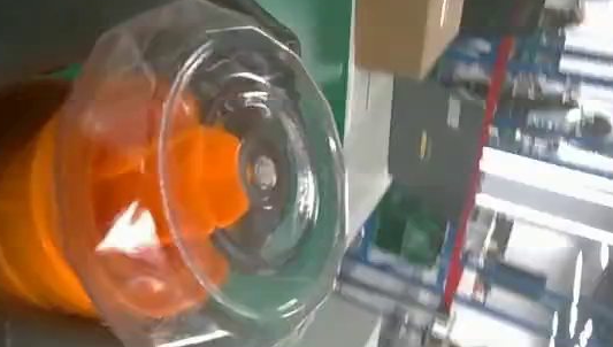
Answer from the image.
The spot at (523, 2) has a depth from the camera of 1597 millimetres.
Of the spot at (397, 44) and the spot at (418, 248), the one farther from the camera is the spot at (418, 248).
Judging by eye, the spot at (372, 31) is 785 millimetres from the camera.
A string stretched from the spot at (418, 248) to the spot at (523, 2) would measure 1275 millimetres.
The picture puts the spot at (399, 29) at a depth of 767 millimetres.
